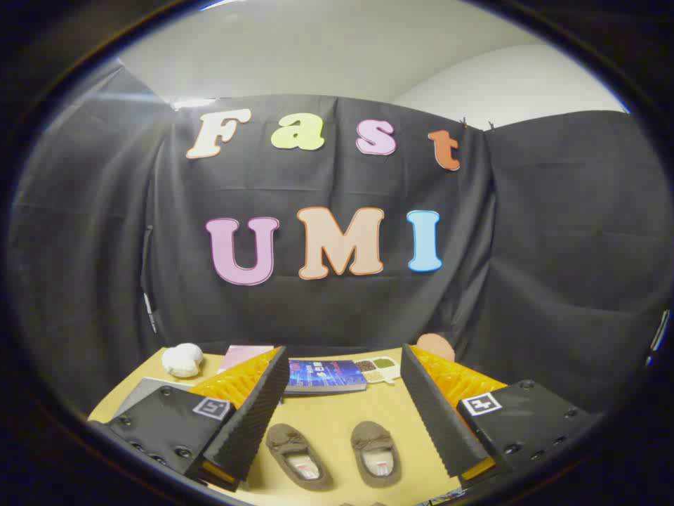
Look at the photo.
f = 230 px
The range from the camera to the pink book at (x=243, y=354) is 24 inches.
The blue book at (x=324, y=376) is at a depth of 23 inches.
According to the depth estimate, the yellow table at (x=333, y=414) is 18 inches from the camera.
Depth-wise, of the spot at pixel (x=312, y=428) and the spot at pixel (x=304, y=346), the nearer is the spot at pixel (x=312, y=428).
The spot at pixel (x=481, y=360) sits 35 inches from the camera.
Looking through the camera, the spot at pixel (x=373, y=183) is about 37 inches away.
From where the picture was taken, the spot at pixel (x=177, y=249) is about 33 inches away.
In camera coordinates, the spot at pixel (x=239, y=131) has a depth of 34 inches.
